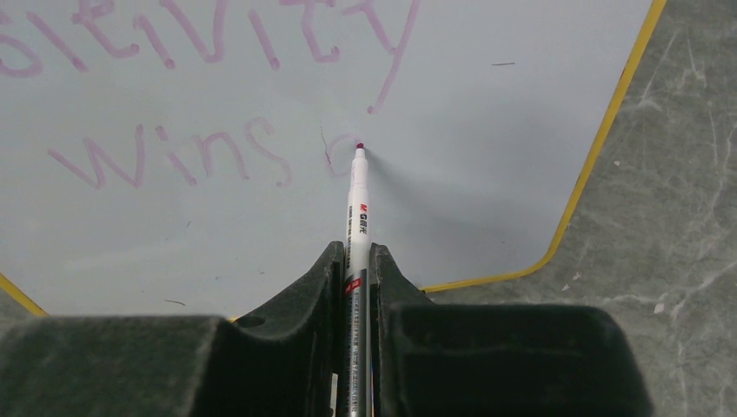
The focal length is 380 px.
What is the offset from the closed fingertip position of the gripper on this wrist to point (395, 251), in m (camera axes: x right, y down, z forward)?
(0.019, 0.011, 0.100)

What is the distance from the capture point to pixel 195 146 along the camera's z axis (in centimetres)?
17.6

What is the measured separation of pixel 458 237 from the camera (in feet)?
0.819

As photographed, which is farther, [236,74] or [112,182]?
[112,182]

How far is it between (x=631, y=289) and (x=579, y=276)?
0.049 meters

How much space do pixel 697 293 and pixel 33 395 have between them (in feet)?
1.436

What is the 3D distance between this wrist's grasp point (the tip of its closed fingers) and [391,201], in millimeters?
74

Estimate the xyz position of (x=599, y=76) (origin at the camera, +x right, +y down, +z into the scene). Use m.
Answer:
(0.112, -0.065, 0.187)

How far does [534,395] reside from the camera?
1.21 inches

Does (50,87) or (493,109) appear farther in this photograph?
(493,109)

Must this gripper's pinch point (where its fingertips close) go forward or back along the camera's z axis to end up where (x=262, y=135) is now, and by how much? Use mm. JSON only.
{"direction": "forward", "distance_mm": 29}

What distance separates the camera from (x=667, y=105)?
0.367 m

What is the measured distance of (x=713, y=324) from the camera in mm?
326

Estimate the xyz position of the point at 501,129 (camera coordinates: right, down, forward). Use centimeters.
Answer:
(6.6, -4.1, 19.8)

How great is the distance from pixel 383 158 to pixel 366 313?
99mm

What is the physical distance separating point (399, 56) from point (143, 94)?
10.9 cm

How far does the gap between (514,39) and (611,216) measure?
0.242 meters

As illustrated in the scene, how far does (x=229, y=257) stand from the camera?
0.749 feet

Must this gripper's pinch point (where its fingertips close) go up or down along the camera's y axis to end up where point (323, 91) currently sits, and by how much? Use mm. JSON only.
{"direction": "up", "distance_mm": 70}

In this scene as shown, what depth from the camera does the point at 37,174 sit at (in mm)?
173

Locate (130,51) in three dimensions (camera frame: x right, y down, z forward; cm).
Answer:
(-9.5, -6.0, 14.5)

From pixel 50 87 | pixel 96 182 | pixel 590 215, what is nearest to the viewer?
pixel 50 87

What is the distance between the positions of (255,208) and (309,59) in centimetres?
8.8

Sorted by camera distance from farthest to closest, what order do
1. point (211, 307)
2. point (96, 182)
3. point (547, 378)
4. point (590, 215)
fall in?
point (590, 215), point (211, 307), point (96, 182), point (547, 378)

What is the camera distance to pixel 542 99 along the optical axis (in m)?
0.190

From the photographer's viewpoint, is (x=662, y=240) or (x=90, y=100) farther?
(x=662, y=240)

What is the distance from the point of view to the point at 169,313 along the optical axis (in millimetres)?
254
